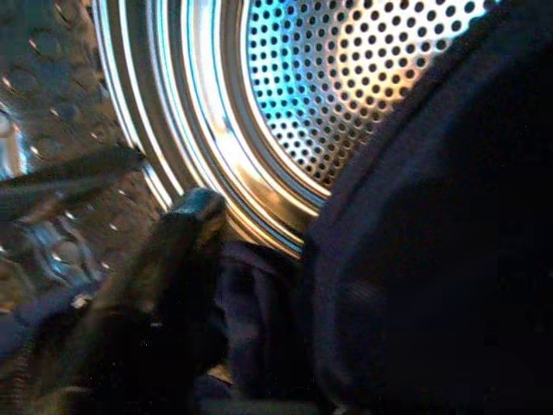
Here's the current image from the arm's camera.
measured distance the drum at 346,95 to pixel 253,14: 13.7 centimetres.
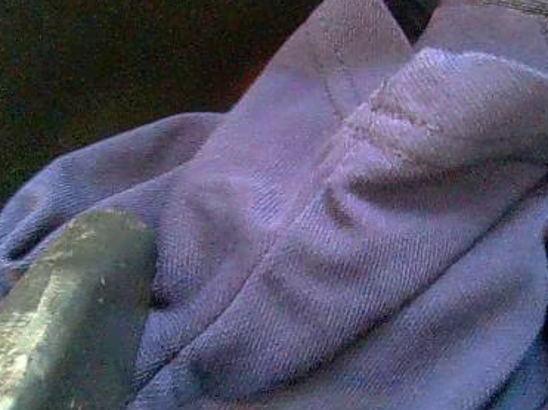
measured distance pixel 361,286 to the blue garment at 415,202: 1.5 centimetres.
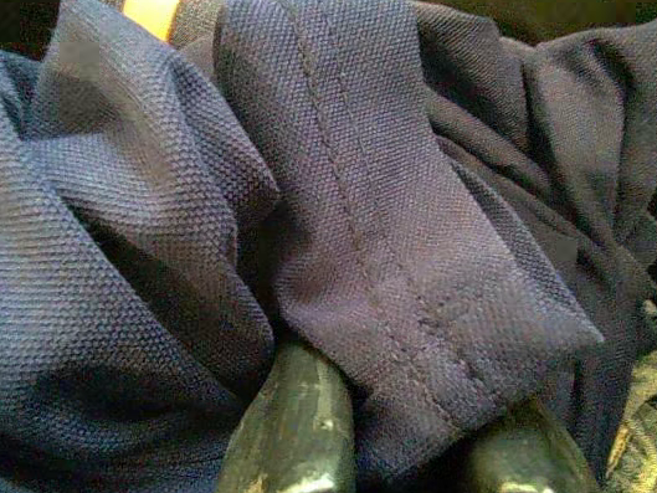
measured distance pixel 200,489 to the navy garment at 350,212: 4.9 centimetres.
